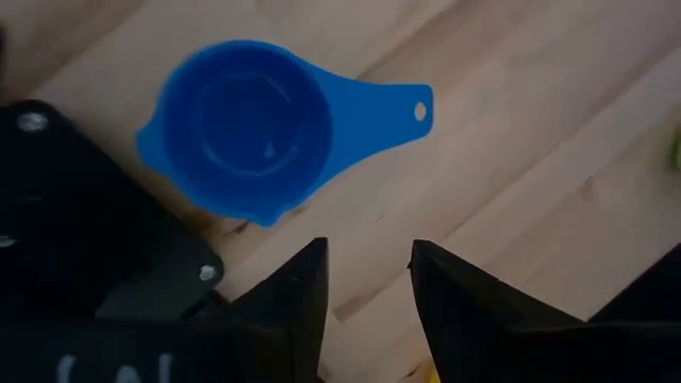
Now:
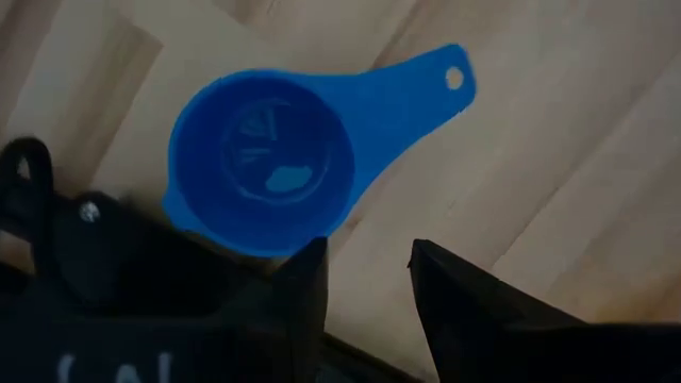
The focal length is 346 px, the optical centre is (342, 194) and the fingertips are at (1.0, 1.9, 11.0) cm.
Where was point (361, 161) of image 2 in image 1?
[336, 154]
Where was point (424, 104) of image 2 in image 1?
[397, 122]
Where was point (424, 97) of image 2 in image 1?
[399, 116]
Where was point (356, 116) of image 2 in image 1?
[344, 114]
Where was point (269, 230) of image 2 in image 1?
[228, 194]
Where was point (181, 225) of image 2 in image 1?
[150, 164]
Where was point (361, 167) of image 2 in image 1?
[333, 159]
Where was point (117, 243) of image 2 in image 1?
[54, 163]
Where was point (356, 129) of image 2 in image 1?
[340, 125]
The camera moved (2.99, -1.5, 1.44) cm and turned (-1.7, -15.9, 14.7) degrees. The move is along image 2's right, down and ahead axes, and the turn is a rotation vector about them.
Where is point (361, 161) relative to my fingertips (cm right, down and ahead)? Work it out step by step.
In image 1: (336, 154)
Lens distortion: small
Without the rotation = (336, 154) rotated by (1.7, 15.9, -14.7) degrees = (421, 133)
Parallax in x = 421 - 361 = 60 px
Pixels from centre = 421 - 342 = 79 px
Depth = (focal length · move right - pixels from centre · move ahead) / parallax = (346 · 2.99 - 79 · 1.44) / 60 = (1034.54 - 113.76) / 60 = 920.78 / 60 = 15.3 cm
Right of the camera = (x - centre x) · depth / focal length = (361 - 342) · 15.3 / 346 = 0.8 cm
Down from the camera = (y - centre y) · depth / focal length = (161 - 194) · 15.3 / 346 = -1.5 cm
From the fingertips = (right, down, depth) - fingertips = (0.8, -1.5, 15.3) - (1.0, 1.9, 11.0) = (-0.2, -3.4, 4.3) cm
Between the fingers? no
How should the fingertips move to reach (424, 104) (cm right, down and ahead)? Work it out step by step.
In image 1: (397, 122)
Lens distortion: small
Without the rotation = (397, 122) rotated by (1.7, 15.9, -14.7) degrees = (478, 79)
Parallax in x = 478 - 424 = 54 px
Pixels from centre = 478 - 342 = 136 px
Depth = (focal length · move right - pixels from centre · move ahead) / parallax = (346 · 2.99 - 136 · 1.44) / 54 = (1034.54 - 195.84) / 54 = 838.7 / 54 = 15.5 cm
Right of the camera = (x - centre x) · depth / focal length = (424 - 342) · 15.5 / 346 = 3.7 cm
Down from the camera = (y - centre y) · depth / focal length = (104 - 194) · 15.5 / 346 = -4.0 cm
From the fingertips = (right, down, depth) - fingertips = (3.7, -4.0, 15.5) - (1.0, 1.9, 11.0) = (2.7, -5.9, 4.5) cm
Between the fingers? no
